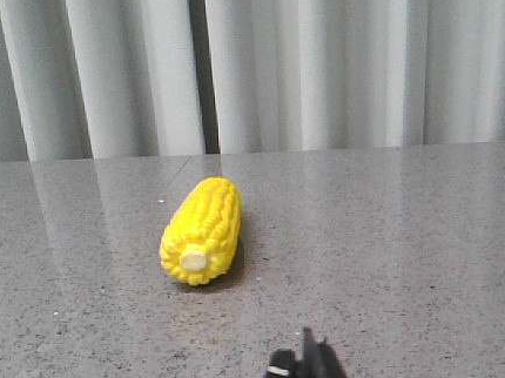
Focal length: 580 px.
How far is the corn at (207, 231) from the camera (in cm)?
40.3
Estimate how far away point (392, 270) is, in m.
0.405
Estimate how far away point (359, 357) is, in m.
0.307
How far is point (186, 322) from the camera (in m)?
0.351
